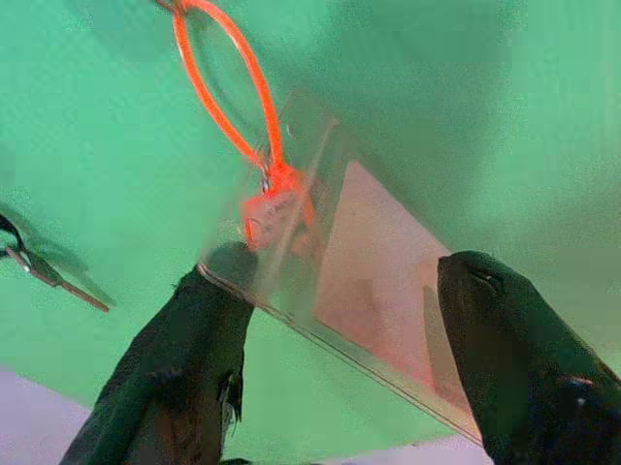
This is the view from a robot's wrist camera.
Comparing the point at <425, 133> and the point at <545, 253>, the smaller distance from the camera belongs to the point at <425, 133>.
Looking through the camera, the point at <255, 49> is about nine centimetres away.
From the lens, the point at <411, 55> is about nine centimetres away.
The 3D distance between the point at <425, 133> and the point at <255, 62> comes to five centimetres.
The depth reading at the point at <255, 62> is nine centimetres.
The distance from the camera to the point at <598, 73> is nine centimetres.
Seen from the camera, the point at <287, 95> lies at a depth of ten centimetres.
